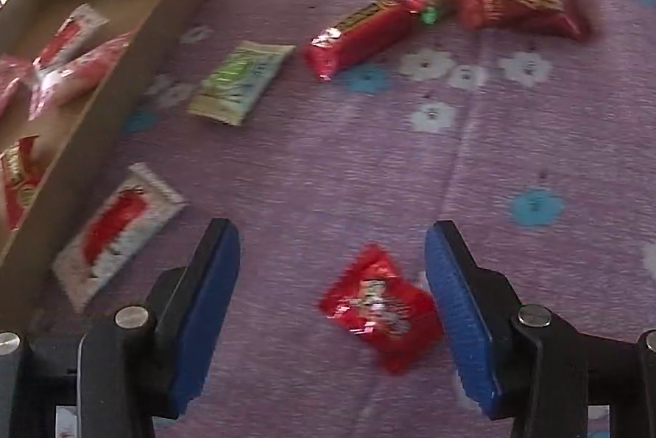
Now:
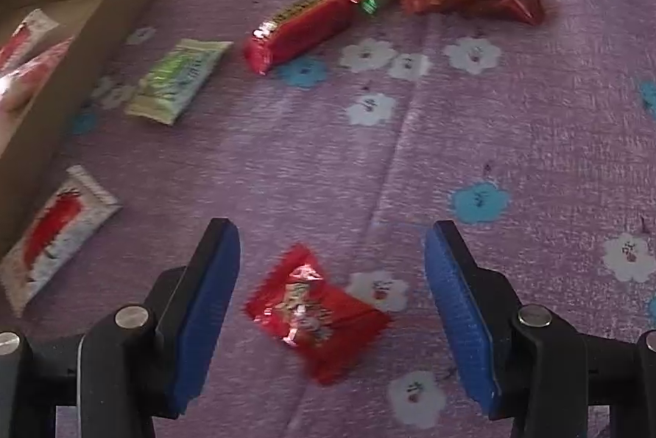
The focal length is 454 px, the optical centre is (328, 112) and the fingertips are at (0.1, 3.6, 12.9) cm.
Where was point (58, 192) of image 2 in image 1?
[120, 189]
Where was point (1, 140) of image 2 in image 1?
[55, 135]
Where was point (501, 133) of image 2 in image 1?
[553, 143]
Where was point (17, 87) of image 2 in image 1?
[69, 82]
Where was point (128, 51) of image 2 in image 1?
[183, 50]
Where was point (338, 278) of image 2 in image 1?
[408, 276]
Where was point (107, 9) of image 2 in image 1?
[164, 7]
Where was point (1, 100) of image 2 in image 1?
[51, 95]
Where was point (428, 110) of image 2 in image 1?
[487, 119]
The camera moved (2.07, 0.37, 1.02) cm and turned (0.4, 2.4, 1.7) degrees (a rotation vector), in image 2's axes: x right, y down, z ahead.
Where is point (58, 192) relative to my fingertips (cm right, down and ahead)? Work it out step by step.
In image 1: (120, 189)
Lens distortion: too large to triangulate
Estimated depth ≈ 18.8 cm
Right of the camera ≈ -13.0 cm
Down from the camera ≈ 3.9 cm
Offset = (right, down, depth) − fingertips = (-13.0, 3.9, 18.8) − (0.1, 3.6, 12.9) = (-13.1, 0.3, 5.9) cm
Would closing now pinch that exact spot? no
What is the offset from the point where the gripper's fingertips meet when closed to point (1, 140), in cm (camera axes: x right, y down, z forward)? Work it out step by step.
In image 1: (55, 135)
Lens distortion: too large to triangulate
Estimated depth ≈ 23.3 cm
Right of the camera ≈ -20.7 cm
Down from the camera ≈ 1.8 cm
Offset = (right, down, depth) − fingertips = (-20.7, 1.8, 23.3) − (0.1, 3.6, 12.9) = (-20.8, -1.8, 10.4) cm
Would closing now pinch that exact spot? no
